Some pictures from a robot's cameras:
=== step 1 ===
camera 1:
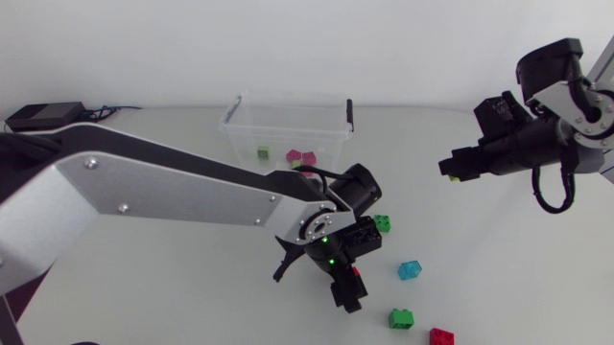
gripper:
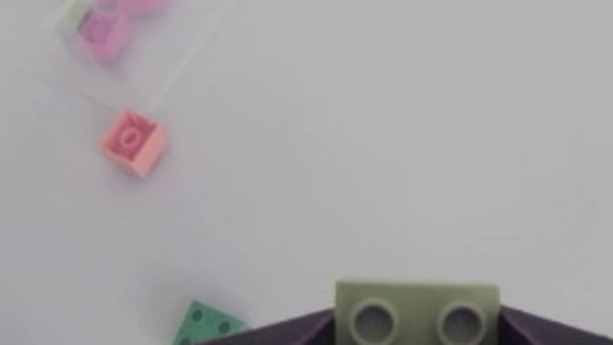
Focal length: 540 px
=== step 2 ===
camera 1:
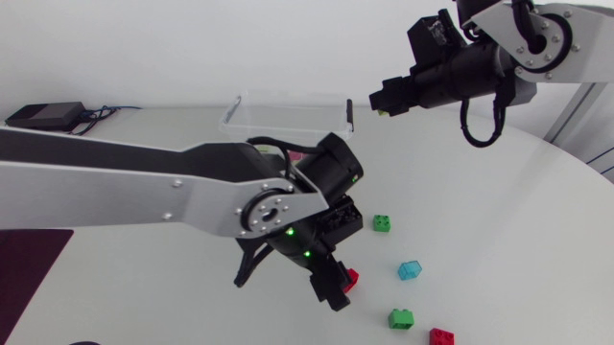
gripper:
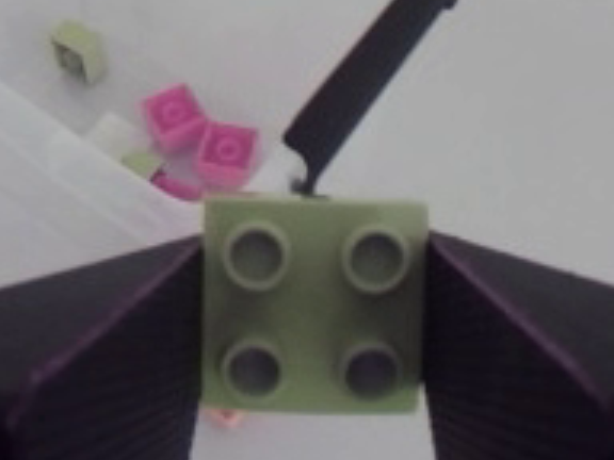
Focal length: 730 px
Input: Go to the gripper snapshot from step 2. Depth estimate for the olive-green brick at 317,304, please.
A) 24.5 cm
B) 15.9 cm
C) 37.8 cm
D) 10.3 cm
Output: D
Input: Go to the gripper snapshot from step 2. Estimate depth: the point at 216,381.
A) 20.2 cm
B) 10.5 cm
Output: B
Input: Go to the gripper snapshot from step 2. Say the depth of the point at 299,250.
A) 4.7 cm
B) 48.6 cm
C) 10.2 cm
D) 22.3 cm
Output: C
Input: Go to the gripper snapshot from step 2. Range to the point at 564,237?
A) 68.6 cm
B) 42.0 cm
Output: B
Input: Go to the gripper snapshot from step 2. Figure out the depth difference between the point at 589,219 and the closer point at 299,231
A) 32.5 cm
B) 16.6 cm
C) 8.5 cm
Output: A
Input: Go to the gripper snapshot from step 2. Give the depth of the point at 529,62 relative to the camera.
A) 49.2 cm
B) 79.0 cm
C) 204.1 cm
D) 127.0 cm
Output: A
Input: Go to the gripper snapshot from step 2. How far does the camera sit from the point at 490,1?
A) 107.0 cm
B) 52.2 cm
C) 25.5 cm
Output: B
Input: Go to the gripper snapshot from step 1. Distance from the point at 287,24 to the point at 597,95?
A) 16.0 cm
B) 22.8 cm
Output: B
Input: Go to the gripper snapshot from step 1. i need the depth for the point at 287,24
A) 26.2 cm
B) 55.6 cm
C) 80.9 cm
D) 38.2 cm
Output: D
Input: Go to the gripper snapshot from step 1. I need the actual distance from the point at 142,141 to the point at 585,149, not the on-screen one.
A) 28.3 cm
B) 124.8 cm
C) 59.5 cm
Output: A
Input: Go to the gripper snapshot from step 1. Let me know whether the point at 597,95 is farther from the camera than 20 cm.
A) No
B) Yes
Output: B
